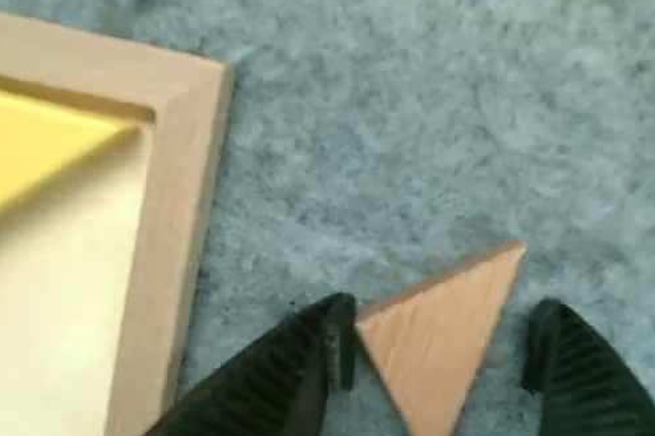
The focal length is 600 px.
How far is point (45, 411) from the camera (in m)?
0.115
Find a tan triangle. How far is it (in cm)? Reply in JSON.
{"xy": [425, 336], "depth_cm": 10.3}
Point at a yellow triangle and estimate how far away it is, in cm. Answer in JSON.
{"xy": [15, 141], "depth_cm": 9.9}
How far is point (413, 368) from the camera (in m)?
0.105
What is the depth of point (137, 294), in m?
0.104
